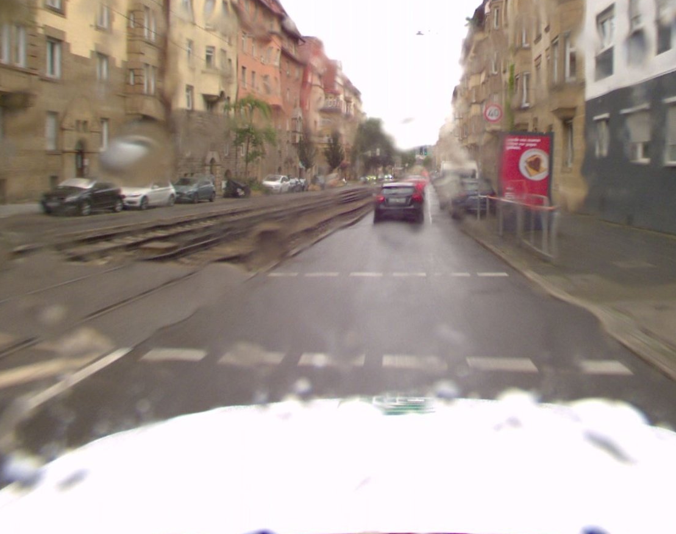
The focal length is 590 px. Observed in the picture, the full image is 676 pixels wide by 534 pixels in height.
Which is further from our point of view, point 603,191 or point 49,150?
point 49,150

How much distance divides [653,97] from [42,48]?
25.3 m

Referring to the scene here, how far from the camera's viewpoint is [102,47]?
30.9 m

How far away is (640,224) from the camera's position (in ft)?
49.6

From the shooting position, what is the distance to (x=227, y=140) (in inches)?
2054

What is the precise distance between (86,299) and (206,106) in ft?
135

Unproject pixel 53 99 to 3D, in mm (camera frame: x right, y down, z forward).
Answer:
(-13150, -7782, 27569)

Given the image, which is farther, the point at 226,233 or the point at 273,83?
the point at 273,83

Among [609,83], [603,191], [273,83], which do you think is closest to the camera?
[609,83]

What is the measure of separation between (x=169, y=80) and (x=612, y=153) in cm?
3203

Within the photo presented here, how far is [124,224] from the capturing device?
17813mm

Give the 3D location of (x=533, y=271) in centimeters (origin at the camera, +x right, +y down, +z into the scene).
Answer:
(287, 5, 858)

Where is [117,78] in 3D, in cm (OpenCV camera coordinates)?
(-1229, -1050, 3281)

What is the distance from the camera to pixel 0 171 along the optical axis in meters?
24.7

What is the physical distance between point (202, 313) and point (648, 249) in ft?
25.6

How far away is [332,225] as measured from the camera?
18121mm

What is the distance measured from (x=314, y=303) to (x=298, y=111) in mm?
71155

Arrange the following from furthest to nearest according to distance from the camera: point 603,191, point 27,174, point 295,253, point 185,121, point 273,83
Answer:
1. point 273,83
2. point 185,121
3. point 27,174
4. point 603,191
5. point 295,253

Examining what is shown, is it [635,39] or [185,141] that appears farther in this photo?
[185,141]

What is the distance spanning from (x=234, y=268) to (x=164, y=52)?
35119 mm

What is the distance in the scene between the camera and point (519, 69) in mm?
31325

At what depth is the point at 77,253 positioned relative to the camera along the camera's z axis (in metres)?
11.8

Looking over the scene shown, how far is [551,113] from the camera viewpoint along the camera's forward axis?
25.7 m
